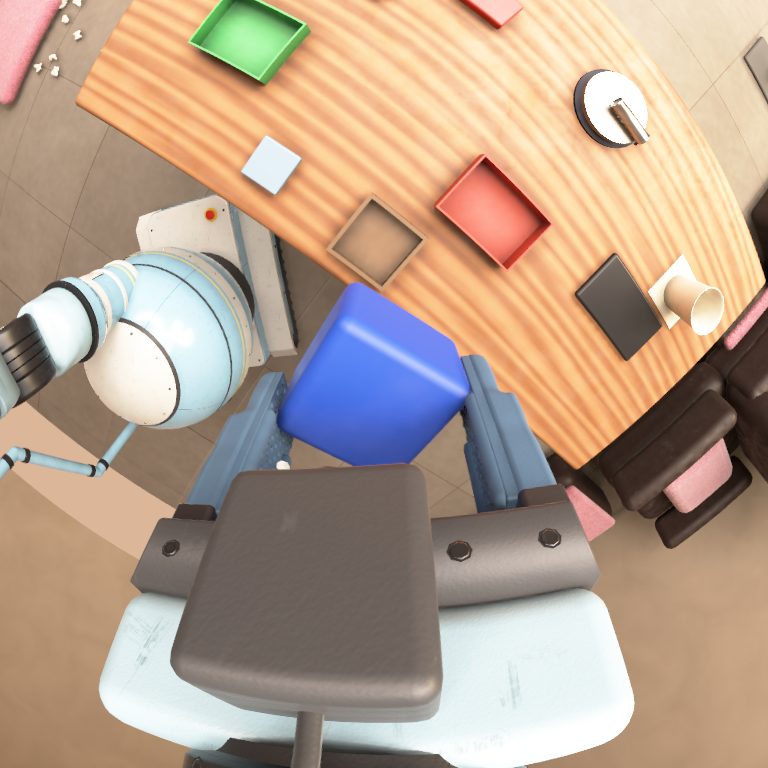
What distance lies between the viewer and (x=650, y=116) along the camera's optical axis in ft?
1.299

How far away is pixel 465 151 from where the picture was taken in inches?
18.26

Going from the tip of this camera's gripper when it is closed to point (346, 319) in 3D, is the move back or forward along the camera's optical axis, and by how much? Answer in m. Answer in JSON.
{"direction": "back", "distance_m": 0.043}

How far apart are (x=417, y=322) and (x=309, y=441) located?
63 millimetres

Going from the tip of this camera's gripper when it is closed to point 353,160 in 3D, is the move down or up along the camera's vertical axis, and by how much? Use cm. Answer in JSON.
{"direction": "up", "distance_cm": 32.5}

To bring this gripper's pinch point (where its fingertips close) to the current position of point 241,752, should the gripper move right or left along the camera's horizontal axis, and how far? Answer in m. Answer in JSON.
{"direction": "left", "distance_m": 0.016}

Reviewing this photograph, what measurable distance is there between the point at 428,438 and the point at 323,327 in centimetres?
5.8

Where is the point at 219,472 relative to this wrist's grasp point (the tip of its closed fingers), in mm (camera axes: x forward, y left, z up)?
(-57, 44, -23)

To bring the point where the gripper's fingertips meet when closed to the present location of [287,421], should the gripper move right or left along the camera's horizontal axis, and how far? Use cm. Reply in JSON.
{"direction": "left", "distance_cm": 3.1}

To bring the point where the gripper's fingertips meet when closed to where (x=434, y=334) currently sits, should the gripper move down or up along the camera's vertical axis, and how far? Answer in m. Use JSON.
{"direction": "up", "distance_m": 0.023}

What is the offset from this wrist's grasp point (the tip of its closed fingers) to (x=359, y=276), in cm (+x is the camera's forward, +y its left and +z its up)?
(41.2, 3.4, 17.1)

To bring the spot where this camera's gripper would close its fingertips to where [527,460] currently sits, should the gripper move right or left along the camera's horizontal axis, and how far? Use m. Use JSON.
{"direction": "right", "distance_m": 0.042}

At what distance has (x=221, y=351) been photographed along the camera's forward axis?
86.6cm

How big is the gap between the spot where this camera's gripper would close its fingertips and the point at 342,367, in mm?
39

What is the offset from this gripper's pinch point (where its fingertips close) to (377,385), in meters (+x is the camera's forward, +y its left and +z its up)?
(-0.033, -0.002, 0.003)

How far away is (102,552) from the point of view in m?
2.421

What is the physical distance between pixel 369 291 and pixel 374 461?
6.6cm

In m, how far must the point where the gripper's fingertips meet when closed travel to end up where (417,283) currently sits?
0.450

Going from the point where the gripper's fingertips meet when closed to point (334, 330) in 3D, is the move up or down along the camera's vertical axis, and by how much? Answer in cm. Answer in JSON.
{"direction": "up", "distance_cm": 2.0}

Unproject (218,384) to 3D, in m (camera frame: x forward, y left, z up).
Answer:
(0.897, 0.423, -0.001)
